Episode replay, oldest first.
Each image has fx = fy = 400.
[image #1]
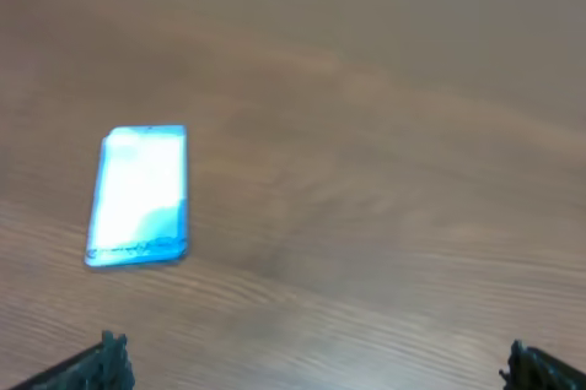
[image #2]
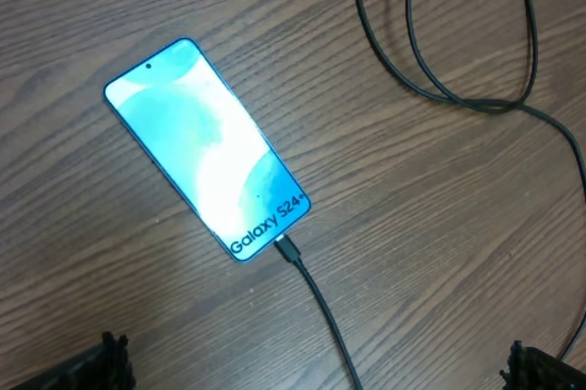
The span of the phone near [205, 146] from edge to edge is 7.5 cm.
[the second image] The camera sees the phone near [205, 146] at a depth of 29.0 cm.
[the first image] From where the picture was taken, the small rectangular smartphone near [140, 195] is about 35.9 cm away.
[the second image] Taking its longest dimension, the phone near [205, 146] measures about 15.6 cm.
